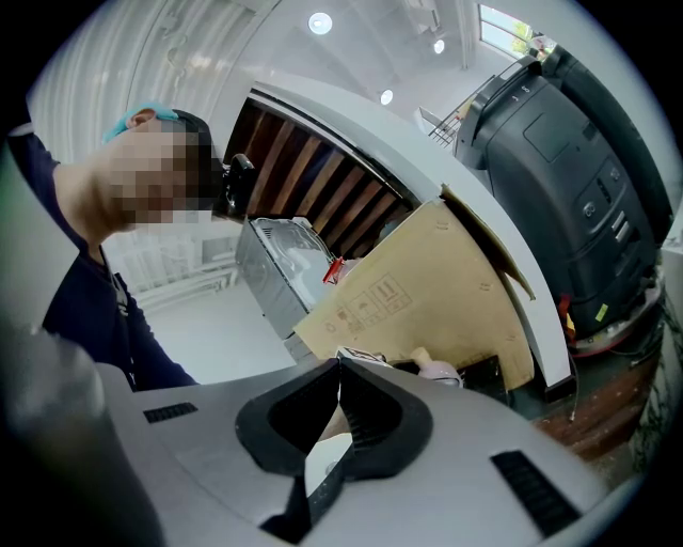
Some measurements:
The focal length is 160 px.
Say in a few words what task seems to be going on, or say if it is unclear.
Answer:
Unclear, no object is clearly being handled
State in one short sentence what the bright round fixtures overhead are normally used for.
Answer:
They are used to light the room.
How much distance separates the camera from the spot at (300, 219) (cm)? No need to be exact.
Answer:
129
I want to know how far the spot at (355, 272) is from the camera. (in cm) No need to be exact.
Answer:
30
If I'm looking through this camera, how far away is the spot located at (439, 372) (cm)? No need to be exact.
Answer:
22
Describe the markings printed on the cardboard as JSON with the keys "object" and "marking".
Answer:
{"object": "cardboard", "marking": "printed handling symbols, including upward arrows"}
